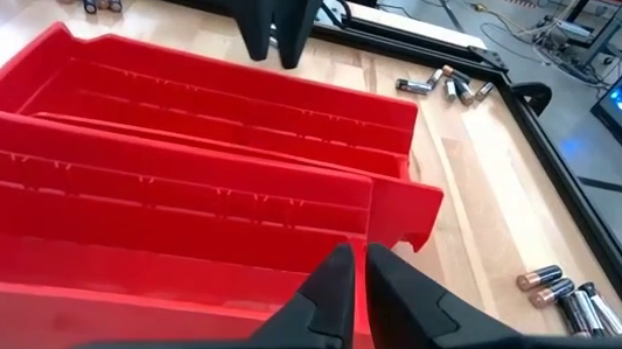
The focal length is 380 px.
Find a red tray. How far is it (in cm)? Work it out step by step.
Position in the image: (125, 83)
Edge pixels: (27, 47), (407, 177)
Size in pixels = √((407 - 27)² + (177 - 47)²) = 402 px
True size ≈ 29.1 cm
Distance = focal length · true size / size in pixels = 380 · 29.1 / 402 = 27.5 cm
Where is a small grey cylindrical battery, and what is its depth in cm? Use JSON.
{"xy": [615, 326], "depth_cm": 32.9}
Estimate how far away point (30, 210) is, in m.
0.24
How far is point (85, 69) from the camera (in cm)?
29.2
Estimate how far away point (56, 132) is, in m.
0.21
